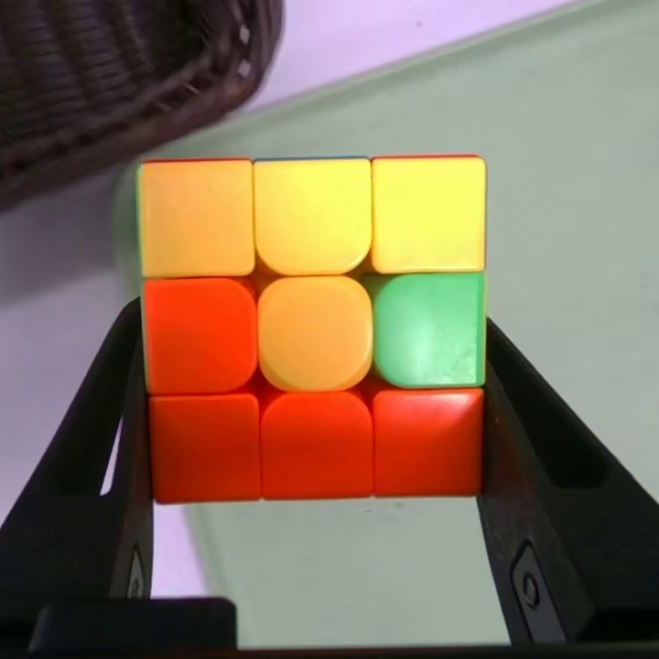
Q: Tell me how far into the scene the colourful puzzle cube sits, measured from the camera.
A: 4.2 inches.
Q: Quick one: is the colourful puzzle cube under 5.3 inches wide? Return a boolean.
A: True
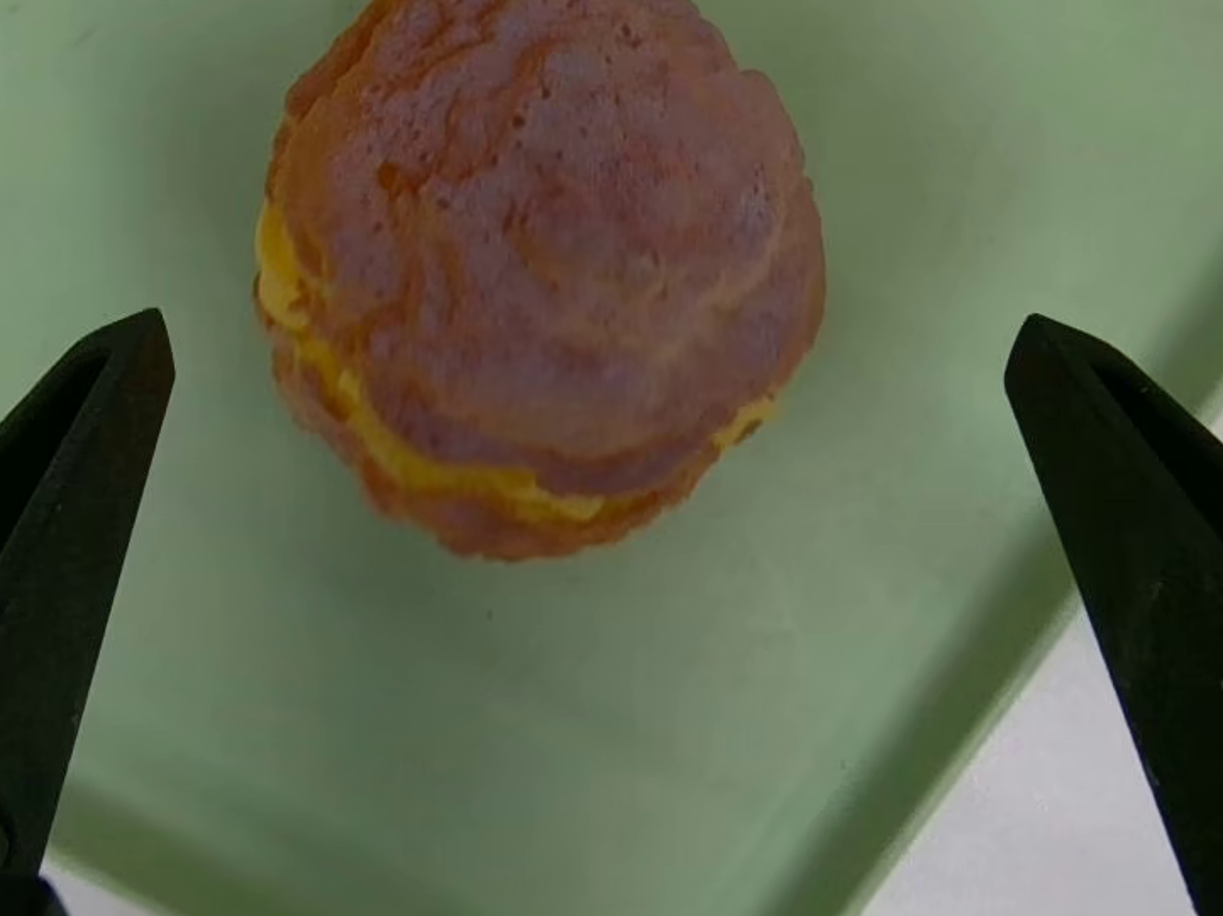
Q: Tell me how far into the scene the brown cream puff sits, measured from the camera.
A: 4.4 inches.
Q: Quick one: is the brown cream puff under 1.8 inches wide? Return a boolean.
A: False
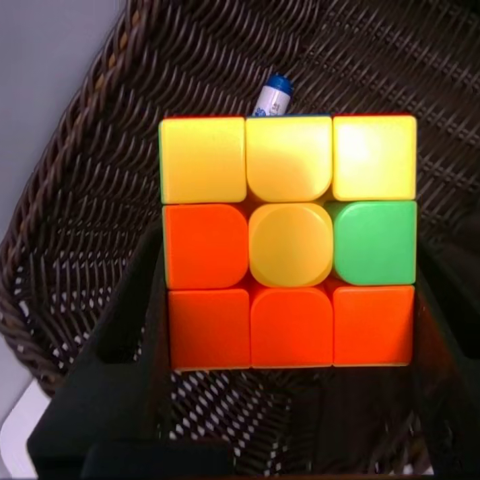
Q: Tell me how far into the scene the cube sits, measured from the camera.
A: 4.1 inches.
